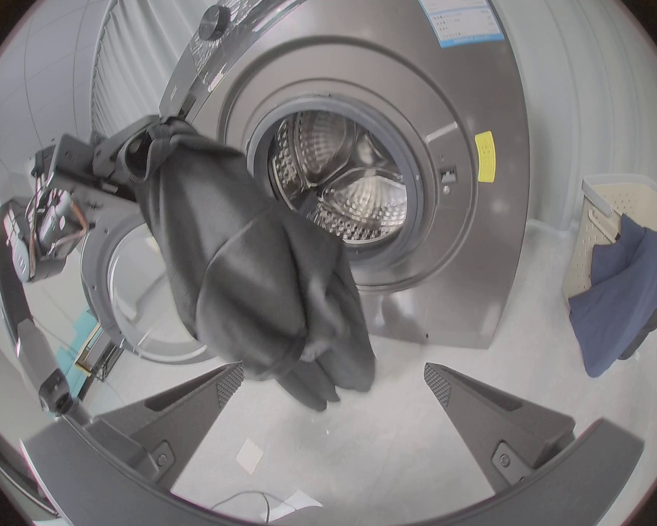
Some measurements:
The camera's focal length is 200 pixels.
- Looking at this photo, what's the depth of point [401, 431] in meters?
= 0.354
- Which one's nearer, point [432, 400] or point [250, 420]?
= point [432, 400]
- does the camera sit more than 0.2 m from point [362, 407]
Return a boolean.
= true
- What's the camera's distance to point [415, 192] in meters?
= 0.233
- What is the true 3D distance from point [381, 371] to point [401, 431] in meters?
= 0.171
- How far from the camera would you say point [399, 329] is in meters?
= 0.486
